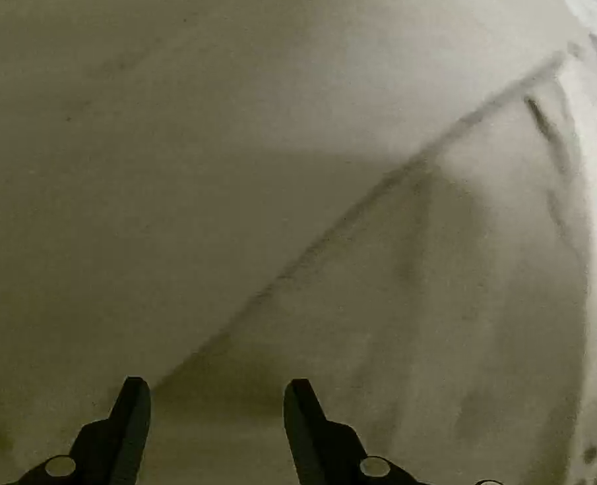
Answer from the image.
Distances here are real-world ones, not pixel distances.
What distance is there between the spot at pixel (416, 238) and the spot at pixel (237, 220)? 5.8 cm
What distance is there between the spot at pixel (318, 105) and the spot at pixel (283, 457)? 11.3 cm
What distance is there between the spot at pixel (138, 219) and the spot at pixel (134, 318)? 3.0 cm
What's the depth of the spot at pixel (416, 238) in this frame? 12.9 cm
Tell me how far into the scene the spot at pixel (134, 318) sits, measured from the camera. 11.3 cm
